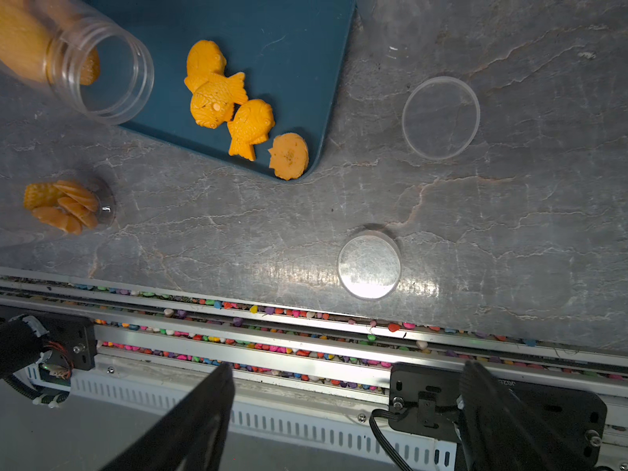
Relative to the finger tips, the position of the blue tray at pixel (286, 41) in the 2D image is higher.
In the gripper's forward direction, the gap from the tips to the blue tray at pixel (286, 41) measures 24.0cm.
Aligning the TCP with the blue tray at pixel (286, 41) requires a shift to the left.
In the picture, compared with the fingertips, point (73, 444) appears lower.
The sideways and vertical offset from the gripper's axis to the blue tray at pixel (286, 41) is 6.1cm to the left and 12.6cm up.
